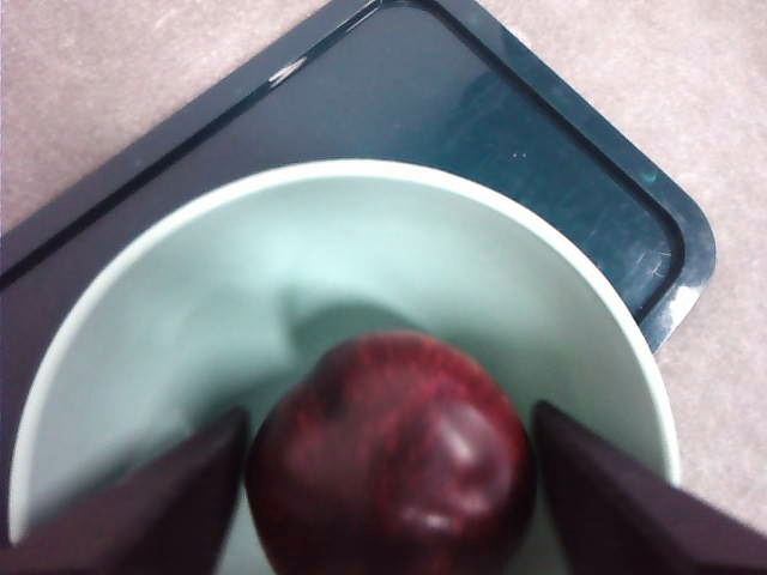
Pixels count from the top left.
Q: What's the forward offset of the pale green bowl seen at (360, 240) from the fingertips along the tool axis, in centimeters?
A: 3.2 centimeters in the pointing direction.
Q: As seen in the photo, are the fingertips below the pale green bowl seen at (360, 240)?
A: Yes.
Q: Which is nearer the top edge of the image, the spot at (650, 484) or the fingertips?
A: The fingertips are closer to the top edge than the spot at (650, 484).
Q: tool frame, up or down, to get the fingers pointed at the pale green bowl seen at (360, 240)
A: It's up in the gripper's frame.
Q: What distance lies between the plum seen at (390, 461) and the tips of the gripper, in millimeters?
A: Close to 32 millimeters.
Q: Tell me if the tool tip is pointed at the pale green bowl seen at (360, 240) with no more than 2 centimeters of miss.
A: No
